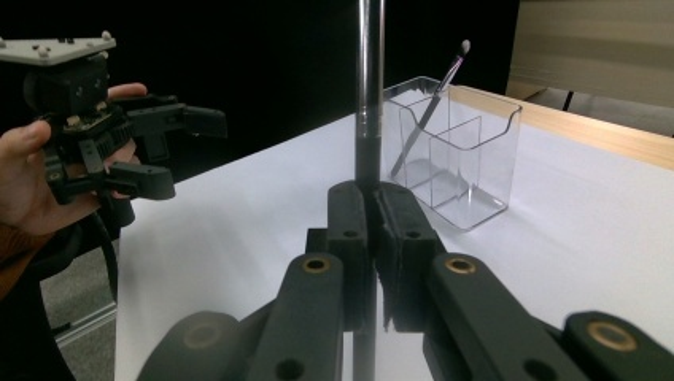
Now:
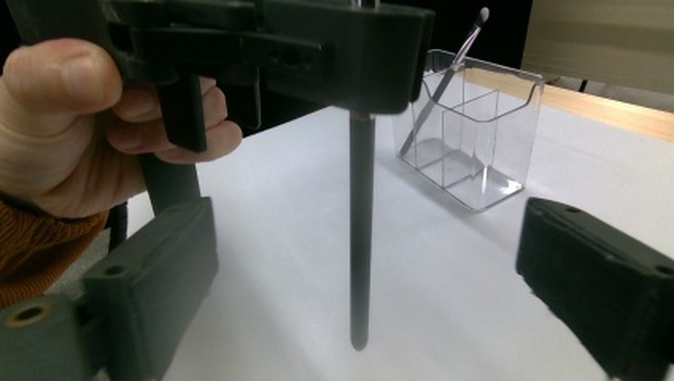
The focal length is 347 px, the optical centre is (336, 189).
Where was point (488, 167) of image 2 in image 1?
[473, 187]
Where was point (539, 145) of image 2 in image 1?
[523, 164]
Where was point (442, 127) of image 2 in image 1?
[429, 150]
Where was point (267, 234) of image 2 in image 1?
[264, 254]
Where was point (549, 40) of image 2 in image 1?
[536, 53]
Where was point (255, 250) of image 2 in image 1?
[252, 270]
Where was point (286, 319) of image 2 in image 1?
hidden
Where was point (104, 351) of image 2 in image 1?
on the gripper
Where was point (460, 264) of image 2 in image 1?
hidden
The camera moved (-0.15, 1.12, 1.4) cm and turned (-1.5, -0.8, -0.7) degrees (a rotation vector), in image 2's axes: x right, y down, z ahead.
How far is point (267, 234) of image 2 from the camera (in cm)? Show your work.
Match in image 1: (264, 254)
Lens distortion: small
Corrected for the turn = (264, 254) rotated by (1.5, 0.8, 0.7) degrees = (269, 244)
Shift in y = 244 - 234 = 10 px
Pixels from centre = 244 - 189 = 55 px
Depth = (focal length · move down - pixels from centre · move ahead) / shift = (347 · 1.12 - 55 · 1.4) / 10 = (388.64 - 77) / 10 = 311.64 / 10 = 31.2 cm
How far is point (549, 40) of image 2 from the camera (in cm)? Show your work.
Match in image 1: (536, 53)
Lens distortion: small
Corrected for the turn = (536, 53) rotated by (1.5, 0.8, 0.7) degrees = (546, 44)
Shift in y = 44 - 40 = 4 px, too small to triangulate
Depth by eye ≈ 140.9 cm
